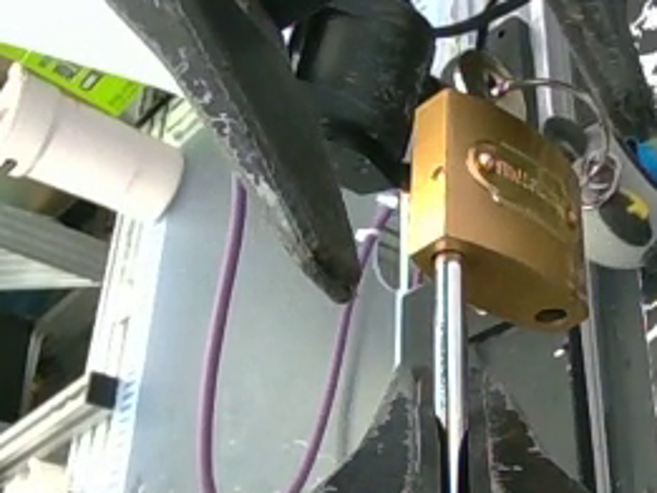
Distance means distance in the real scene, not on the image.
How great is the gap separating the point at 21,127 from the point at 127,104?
0.24 m

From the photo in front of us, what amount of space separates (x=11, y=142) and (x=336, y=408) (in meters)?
0.41

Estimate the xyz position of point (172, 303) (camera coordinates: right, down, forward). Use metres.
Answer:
(-0.129, 0.048, 0.861)

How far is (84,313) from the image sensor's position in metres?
2.78

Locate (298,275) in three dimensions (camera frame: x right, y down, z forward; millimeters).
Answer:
(-19, 20, 701)

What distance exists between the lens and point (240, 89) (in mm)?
149

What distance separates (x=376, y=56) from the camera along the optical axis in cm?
44.5

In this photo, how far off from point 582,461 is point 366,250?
0.23 meters

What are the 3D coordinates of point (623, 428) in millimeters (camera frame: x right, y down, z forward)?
(129, 80, 420)

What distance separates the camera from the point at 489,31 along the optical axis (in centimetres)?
59.4

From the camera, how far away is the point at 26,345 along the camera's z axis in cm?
286.9

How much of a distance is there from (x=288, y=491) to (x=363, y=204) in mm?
188

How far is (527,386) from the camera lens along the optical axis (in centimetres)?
47.4

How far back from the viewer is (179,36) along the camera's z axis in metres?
0.15

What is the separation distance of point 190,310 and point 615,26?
0.72 metres

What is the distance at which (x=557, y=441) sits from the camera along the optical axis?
0.45m

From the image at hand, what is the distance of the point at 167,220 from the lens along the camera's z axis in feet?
3.08
